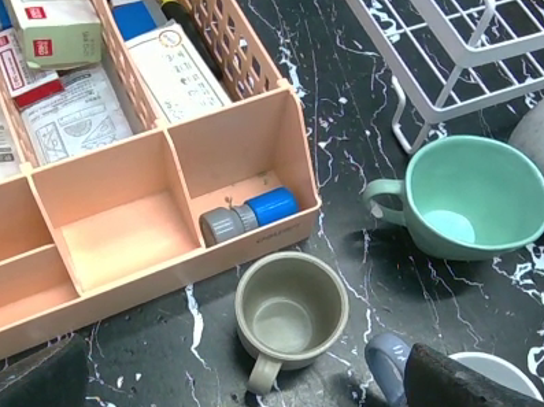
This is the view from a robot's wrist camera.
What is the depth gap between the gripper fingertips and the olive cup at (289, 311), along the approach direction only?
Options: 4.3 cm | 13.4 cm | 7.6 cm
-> 13.4 cm
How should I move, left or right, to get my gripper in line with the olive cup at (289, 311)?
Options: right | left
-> right
